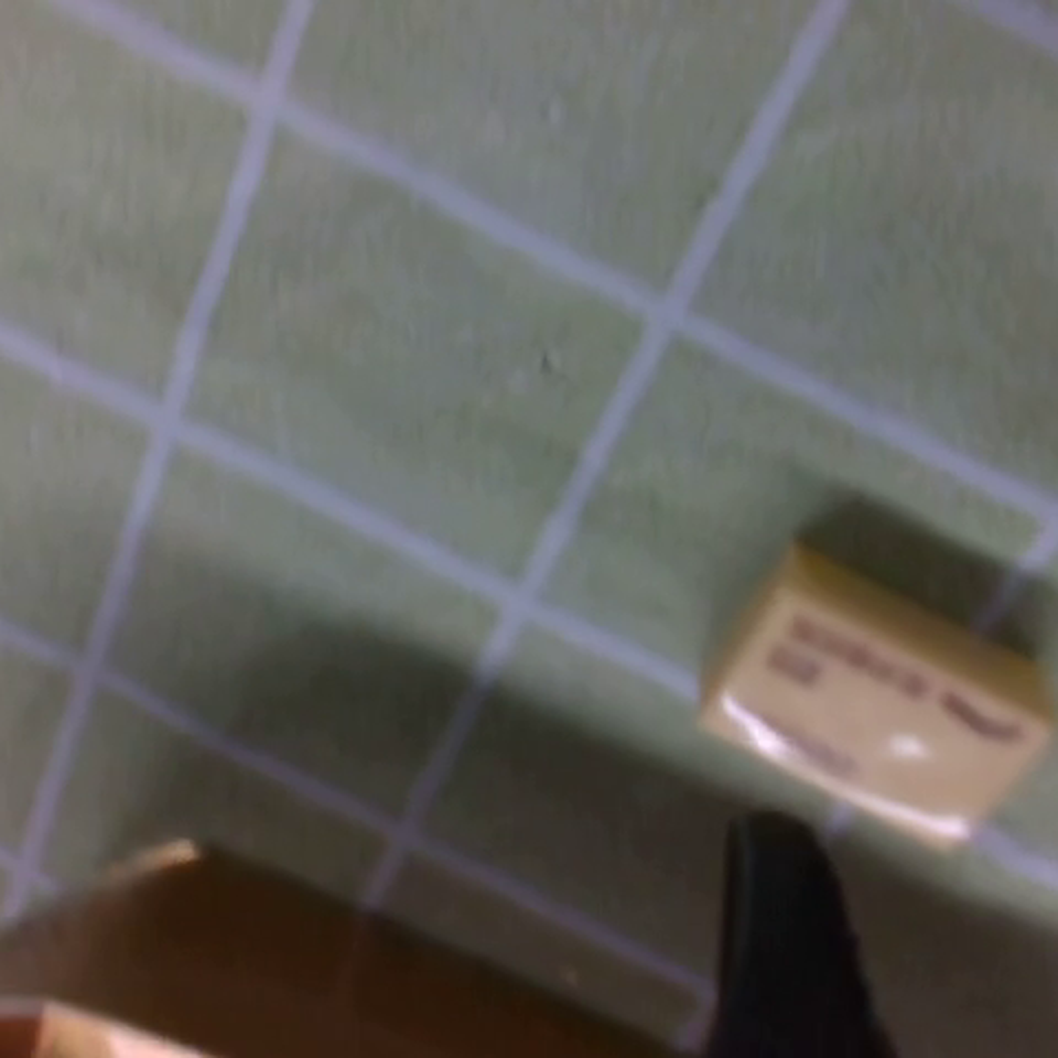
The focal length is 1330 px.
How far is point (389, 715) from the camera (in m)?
0.170
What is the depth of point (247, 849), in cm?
18.5
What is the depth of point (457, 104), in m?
0.136
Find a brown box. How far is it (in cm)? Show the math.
Location: (895, 710)
Edge pixels: (739, 632), (1021, 773)
Size in pixels = √((1021 - 739)² + (773 - 632)²) = 315 px
Real size ≈ 3.3 cm
Depth = focal length × real size / size in pixels = 1330 × 3.3 / 315 = 13.9 cm
